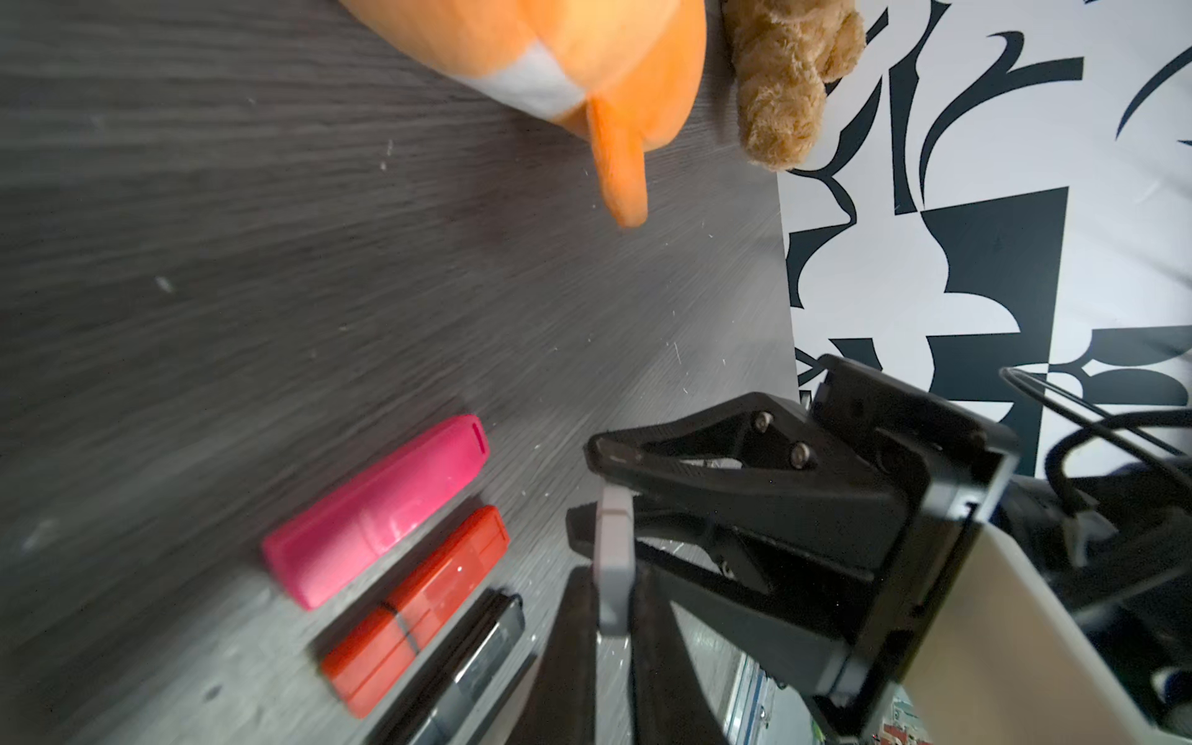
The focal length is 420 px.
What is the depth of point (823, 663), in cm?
11.5
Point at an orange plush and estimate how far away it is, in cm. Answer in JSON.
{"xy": [598, 66], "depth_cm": 9.3}
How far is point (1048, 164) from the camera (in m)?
0.465
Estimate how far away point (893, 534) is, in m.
0.106
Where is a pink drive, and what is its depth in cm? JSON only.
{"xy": [329, 544], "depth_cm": 9.5}
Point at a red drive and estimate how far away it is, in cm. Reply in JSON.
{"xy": [370, 658], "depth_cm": 10.2}
